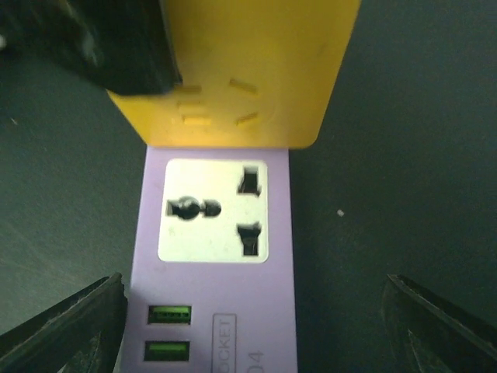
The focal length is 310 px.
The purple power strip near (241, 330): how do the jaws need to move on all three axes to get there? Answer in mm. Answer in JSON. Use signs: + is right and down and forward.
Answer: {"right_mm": -4, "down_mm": 3, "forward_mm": -11}
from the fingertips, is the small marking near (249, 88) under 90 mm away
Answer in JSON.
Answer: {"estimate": true}
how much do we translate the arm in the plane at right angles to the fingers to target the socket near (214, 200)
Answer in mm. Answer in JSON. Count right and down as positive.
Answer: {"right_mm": -13, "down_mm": -24}
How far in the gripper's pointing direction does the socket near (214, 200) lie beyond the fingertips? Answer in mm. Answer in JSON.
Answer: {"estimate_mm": 16}
